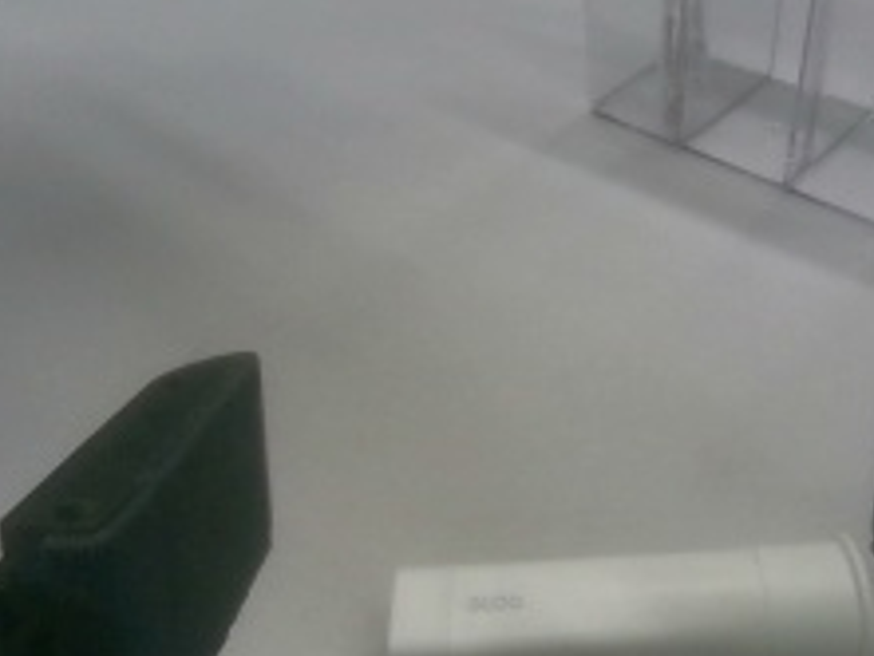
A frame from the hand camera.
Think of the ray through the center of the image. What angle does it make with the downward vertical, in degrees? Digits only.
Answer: 46
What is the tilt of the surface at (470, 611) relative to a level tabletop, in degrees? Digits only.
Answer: 3
